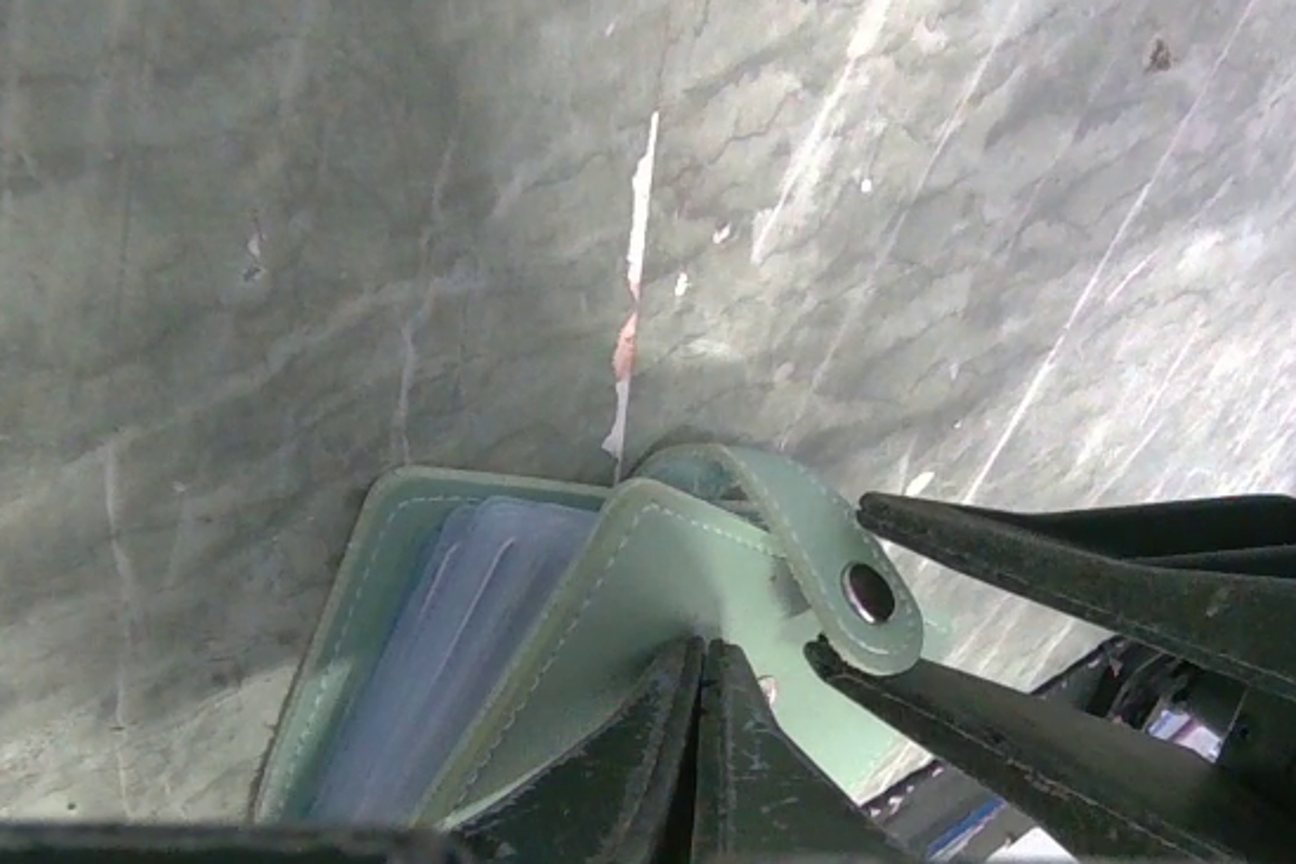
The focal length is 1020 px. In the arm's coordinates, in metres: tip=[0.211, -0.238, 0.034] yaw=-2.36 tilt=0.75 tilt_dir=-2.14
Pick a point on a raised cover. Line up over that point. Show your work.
Raised cover: at (657, 577)
Spot straight below the gripper: (589, 558)
Error right in the picture ≈ -0.007 m, after correcting for the viewing angle (in raw pixels, the point is right of the landing spot)
Error up in the picture ≈ 0.021 m
Picture right, in the arm's axes = (cos(yaw), sin(yaw)) = (cos(-2.36), sin(-2.36)) = (-0.710, -0.704)
Picture up, in the arm's axes = (-sin(yaw), cos(yaw)) = (0.704, -0.710)
Move = error right × picture right + error up × picture up = -0.007 × (-0.710, -0.704) + 0.021 × (0.704, -0.710) = (0.020, -0.010) m
Target = tip + move = (0.211, -0.238) + (0.020, -0.010) = (0.231, -0.248) m
Length of the move = √(0.020² + (-0.010)²) = 0.022 m
Lined up before the move (within 0.02 m)? 0.022 ≥ 0.02, so no
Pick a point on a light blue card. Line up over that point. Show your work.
Light blue card: at (454, 648)
Spot straight below the gripper: (589, 558)
Error right in the picture ≈ -0.027 m
Error up in the picture ≈ 0.003 m
Picture right, in the arm's axes = (cos(yaw), sin(yaw)) = (cos(-2.36), sin(-2.36)) = (-0.710, -0.704)
Picture up, in the arm's axes = (-sin(yaw), cos(yaw)) = (0.704, -0.710)
Move = error right × picture right + error up × picture up = -0.027 × (-0.710, -0.704) + 0.003 × (0.704, -0.710) = (0.021, 0.017) m
Target = tip + move = (0.211, -0.238) + (0.021, 0.017) = (0.232, -0.221) m
Length of the move = √(0.021² + 0.017²) = 0.027 m
Lined up before the move (within 0.02 m)? 0.027 ≥ 0.02, so no
